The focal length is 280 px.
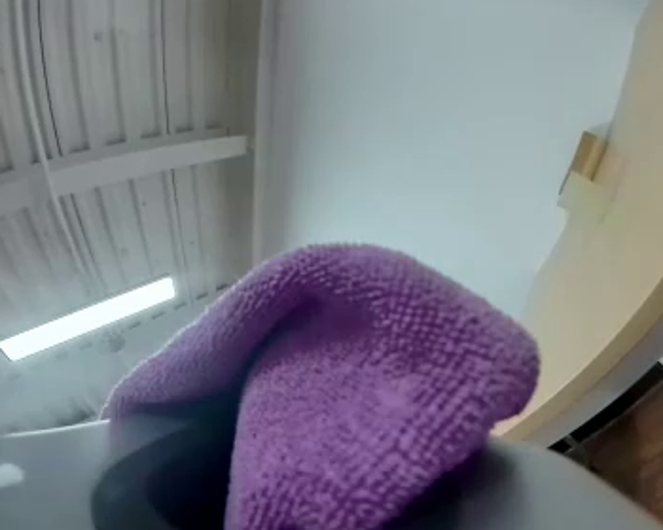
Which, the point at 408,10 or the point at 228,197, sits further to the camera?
the point at 228,197

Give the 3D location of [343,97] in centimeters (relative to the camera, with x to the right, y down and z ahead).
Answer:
(8.5, -89.5, 140.6)

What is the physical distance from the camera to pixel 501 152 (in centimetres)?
104.9

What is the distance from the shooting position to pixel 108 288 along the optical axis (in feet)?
6.233

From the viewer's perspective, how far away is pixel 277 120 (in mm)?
1795

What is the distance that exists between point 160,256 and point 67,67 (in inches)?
61.48

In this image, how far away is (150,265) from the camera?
211.5 cm

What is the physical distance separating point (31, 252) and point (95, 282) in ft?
1.828

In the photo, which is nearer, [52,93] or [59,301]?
[52,93]

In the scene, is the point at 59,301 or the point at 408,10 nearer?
the point at 408,10

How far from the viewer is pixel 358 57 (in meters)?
1.247

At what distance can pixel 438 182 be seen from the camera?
1.290 metres

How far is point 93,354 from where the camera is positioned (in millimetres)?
2045

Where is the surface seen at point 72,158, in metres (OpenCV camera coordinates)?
(-1.490, -0.622, 1.205)

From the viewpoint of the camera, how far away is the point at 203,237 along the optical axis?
2383 mm

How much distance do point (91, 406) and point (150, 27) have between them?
3.525 m

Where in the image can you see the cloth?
(355, 377)

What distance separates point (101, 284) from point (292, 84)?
2.066m
